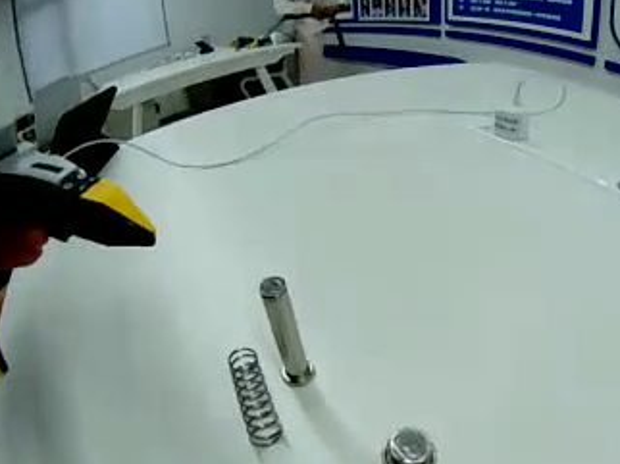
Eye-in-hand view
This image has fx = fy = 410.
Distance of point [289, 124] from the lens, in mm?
Point [289, 124] sits about 586 millimetres away.
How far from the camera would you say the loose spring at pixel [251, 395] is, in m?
About 0.182 metres from the camera.
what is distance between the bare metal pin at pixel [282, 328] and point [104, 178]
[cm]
Somewhere around 51.2 centimetres.
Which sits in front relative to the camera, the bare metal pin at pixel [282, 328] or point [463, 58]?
The bare metal pin at pixel [282, 328] sits closer.
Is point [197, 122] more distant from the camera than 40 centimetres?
yes
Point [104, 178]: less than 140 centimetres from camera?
yes
